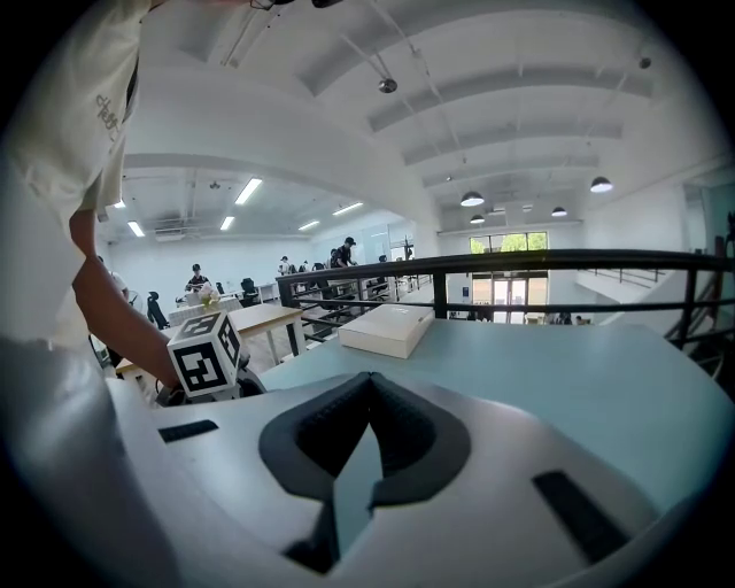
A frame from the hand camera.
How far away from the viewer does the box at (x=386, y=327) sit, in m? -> 0.526 metres.
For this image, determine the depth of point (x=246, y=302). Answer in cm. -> 522.9 centimetres.
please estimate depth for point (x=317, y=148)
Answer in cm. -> 183.2 centimetres.
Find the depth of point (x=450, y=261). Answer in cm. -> 69.9 centimetres.
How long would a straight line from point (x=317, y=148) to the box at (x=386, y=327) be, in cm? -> 246.1 centimetres.
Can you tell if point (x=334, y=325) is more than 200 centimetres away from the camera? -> No.
